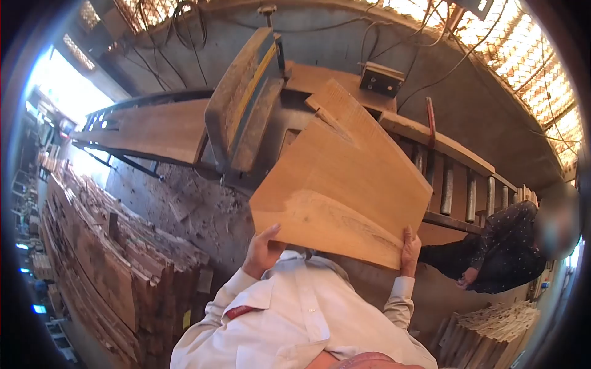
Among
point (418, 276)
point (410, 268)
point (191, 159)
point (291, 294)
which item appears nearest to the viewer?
point (291, 294)

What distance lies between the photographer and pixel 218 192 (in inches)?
62.94

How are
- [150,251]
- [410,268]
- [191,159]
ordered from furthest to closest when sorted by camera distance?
[150,251], [191,159], [410,268]

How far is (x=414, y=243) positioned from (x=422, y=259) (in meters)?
1.129

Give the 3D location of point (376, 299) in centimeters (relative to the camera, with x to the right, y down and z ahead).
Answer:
(73.9, 103.6, 152.6)

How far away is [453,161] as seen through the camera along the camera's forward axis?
2.290 ft

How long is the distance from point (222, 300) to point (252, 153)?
16.34 inches

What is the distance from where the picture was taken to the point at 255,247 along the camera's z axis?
0.386 meters

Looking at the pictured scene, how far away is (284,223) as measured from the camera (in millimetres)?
417

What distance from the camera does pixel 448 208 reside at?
663 mm

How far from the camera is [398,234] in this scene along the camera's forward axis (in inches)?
19.89

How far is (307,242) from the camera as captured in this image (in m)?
0.431

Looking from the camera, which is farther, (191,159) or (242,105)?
(191,159)

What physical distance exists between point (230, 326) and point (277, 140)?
2.159 ft

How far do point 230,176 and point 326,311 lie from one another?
580 millimetres

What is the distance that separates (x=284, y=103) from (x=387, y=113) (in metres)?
0.461

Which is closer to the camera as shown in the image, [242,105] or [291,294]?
[291,294]

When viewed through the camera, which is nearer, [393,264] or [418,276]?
[393,264]

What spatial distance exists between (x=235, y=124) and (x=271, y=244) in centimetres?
34.1

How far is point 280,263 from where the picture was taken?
489mm

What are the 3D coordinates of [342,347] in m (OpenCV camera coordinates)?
(0.049, 0.183, 0.164)

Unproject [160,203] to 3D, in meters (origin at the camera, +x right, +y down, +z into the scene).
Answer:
(-1.506, 0.099, 1.610)

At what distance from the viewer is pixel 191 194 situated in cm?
162.0
